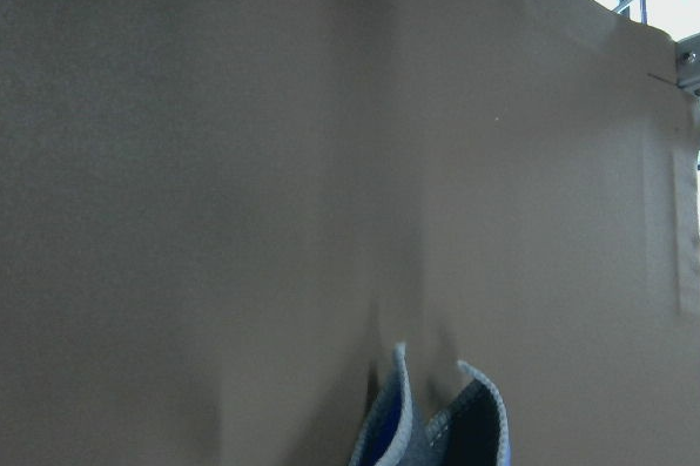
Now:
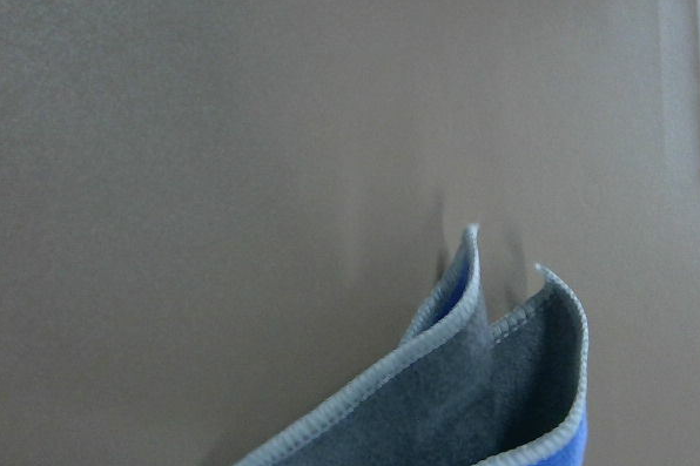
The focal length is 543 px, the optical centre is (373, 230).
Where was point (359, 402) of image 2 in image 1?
out of view
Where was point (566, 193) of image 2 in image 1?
[570, 327]
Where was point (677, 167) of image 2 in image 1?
[656, 302]
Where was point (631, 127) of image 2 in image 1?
[621, 269]
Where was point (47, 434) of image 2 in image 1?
out of view
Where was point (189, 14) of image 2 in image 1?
[298, 191]
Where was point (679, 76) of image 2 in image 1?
[659, 224]
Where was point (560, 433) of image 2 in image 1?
out of view
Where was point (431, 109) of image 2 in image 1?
[469, 260]
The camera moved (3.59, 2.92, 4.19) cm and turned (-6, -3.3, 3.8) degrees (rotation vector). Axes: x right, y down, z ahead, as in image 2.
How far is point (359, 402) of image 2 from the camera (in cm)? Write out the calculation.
Same point in image 1: out of view, so can't triangulate
Depth ≈ 16.3 cm
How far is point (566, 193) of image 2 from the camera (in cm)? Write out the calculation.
Same point in image 1: (570, 327)
Lens distortion: small
Without the rotation = (570, 327) rotated by (6, 3.3, -3.8) degrees = (608, 256)
Parallax in y = 256 − 193 = 63 px
Pixels from centre = 256 − 230 = 26 px
Depth = (focal length × move down − pixels from centre × move ahead) / parallax = (543 × 2.92 − 26 × 4.19) / 63 = (1585.56 − 108.94) / 63 = 1476.62 / 63 = 23.4 cm
